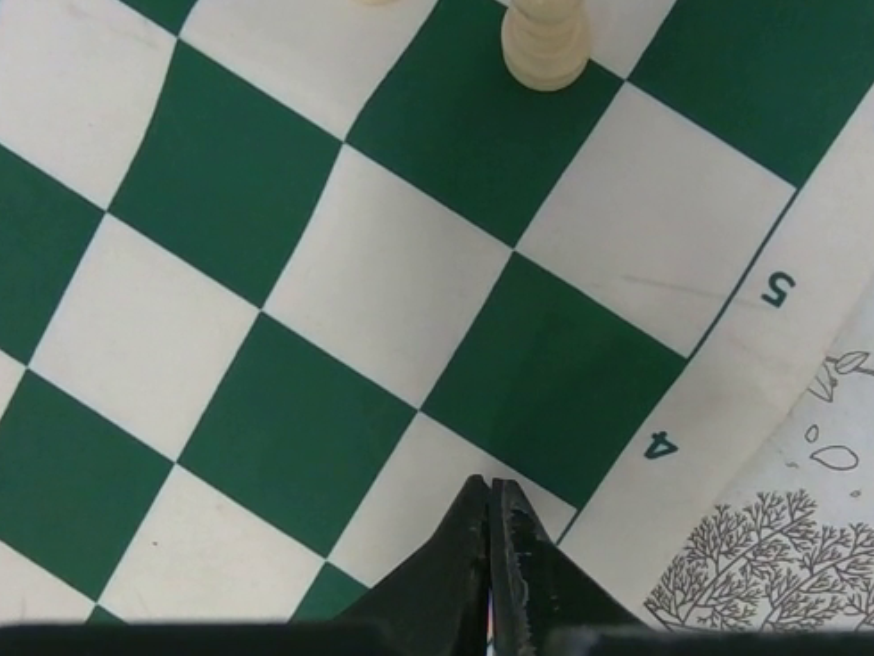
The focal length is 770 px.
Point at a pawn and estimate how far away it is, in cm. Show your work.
Pixel: (544, 27)
Endpoints: (503, 27), (589, 27)
Apparent size = 589 - 503 = 86 px
True size ≈ 1.4 cm
Distance = focal length * true size / apparent size = 770 * 1.4 / 86 = 12.5 cm
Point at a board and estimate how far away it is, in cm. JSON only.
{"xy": [198, 275], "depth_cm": 15.3}
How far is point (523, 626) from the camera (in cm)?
7.7
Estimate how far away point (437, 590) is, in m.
0.088
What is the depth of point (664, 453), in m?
0.148
